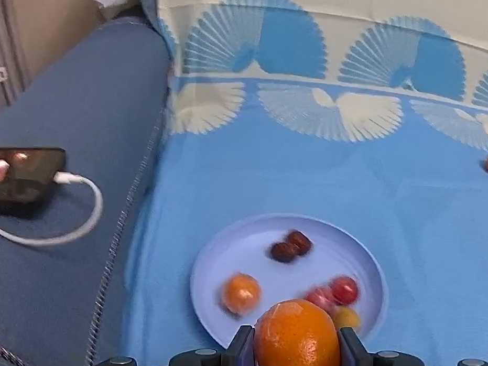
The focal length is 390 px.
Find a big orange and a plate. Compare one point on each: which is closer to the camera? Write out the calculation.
Big orange: pixel (297, 344), depth ≈ 13.8 cm
Plate: pixel (241, 247), depth ≈ 44.7 cm
Depths: 13.8 < 44.7
Closer to the camera: big orange
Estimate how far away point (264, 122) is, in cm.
65.9
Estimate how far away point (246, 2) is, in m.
0.602
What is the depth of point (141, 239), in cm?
43.8
